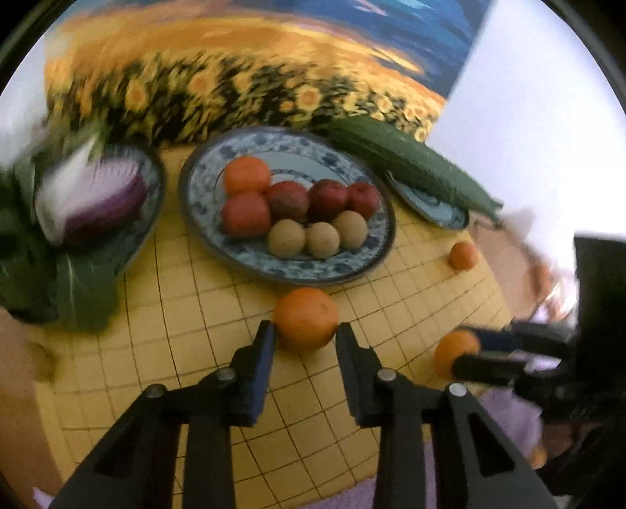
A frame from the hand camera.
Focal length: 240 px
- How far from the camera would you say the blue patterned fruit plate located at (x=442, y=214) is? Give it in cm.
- Close to 25.4 centimeters.
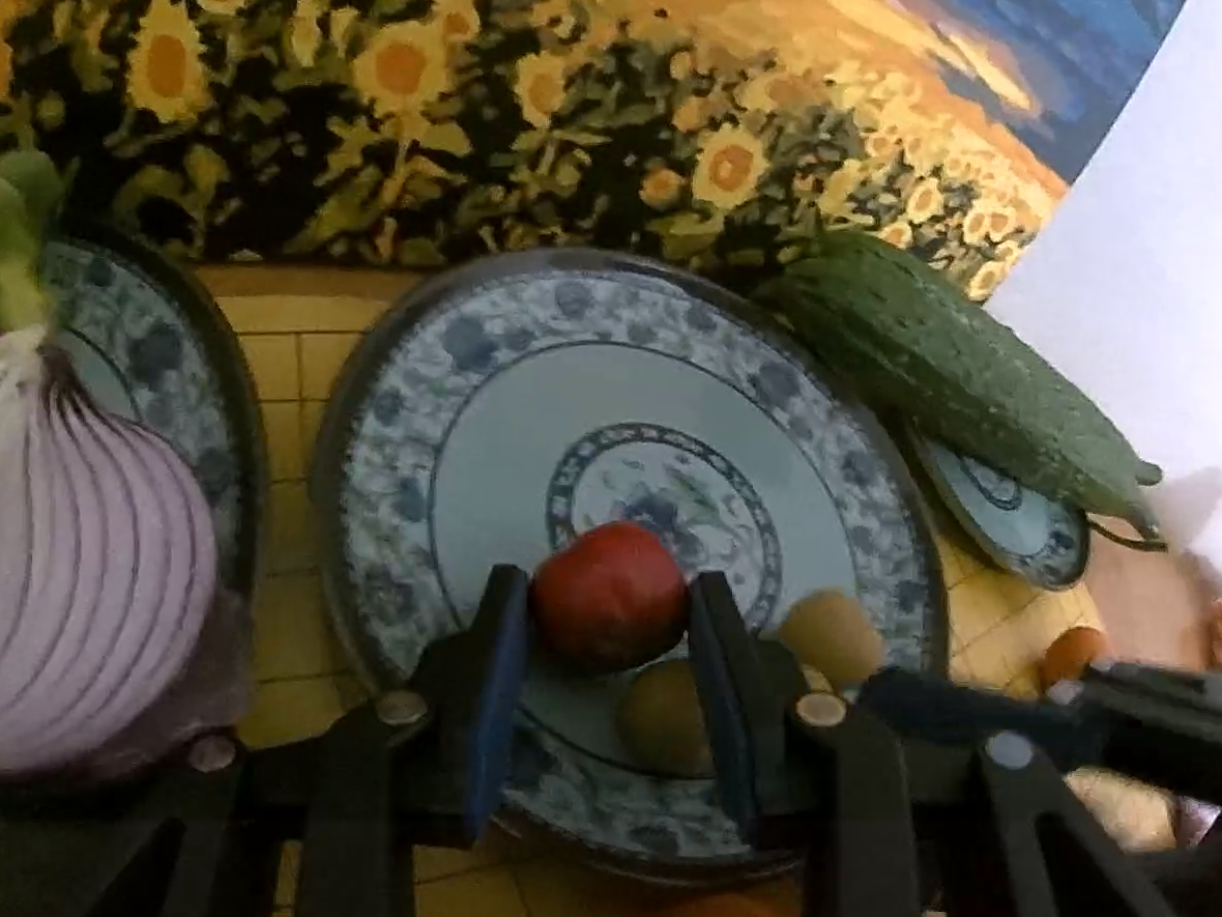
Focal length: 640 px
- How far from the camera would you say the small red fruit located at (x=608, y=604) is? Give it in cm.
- Close to 11.0 centimeters.
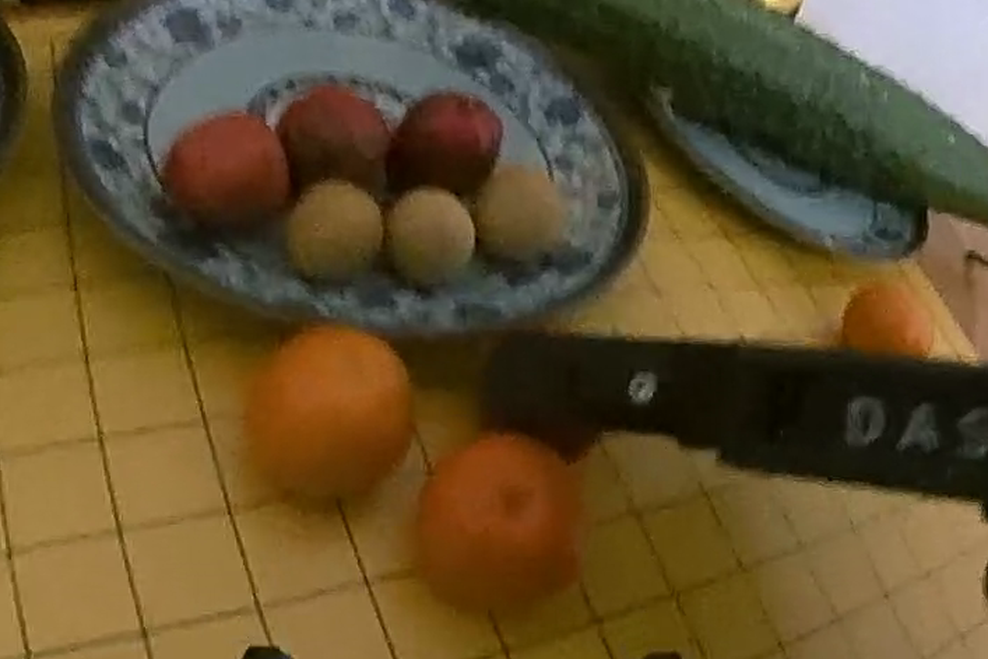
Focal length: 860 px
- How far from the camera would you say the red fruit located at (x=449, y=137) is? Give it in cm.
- Close to 21.2 centimeters.
